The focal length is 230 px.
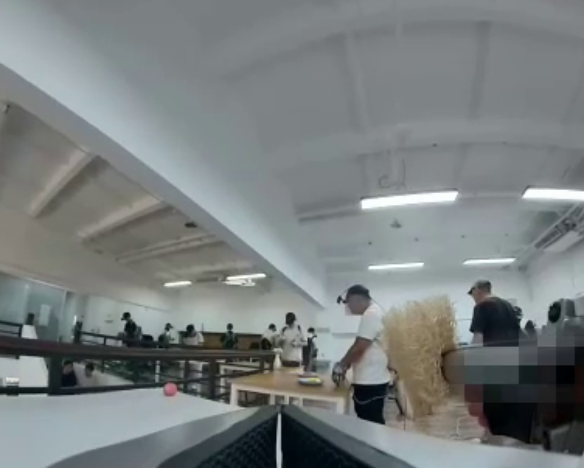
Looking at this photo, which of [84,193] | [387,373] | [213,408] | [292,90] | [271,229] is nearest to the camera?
[213,408]

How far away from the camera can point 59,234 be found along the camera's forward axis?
4510mm

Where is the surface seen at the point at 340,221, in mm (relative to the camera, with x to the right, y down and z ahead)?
(956, -257, 4655)

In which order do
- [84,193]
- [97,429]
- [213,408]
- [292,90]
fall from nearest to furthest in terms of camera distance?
[97,429]
[213,408]
[292,90]
[84,193]

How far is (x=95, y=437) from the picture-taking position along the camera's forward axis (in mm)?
376

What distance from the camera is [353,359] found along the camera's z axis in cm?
169.1

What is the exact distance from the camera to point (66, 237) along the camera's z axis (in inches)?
183.57

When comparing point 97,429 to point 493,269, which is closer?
point 97,429

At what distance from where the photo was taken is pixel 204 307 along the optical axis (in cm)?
616.0

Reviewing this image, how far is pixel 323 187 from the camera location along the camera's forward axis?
4.017 m

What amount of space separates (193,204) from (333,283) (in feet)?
16.767

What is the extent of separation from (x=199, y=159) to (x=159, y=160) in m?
0.497

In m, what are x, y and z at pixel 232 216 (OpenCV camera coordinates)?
(-0.604, -0.186, 2.385)

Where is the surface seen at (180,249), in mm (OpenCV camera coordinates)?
(-2836, 316, 5673)

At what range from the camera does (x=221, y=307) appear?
6.137 metres

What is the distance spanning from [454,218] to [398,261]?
174.9cm

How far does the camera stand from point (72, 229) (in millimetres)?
4747

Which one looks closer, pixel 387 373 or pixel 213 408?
pixel 213 408

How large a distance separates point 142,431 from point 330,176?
3.791m

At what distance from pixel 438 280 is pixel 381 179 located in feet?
12.494

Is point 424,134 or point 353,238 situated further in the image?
point 353,238

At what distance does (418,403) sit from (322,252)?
18.975 ft

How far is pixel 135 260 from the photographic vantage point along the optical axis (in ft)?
19.638
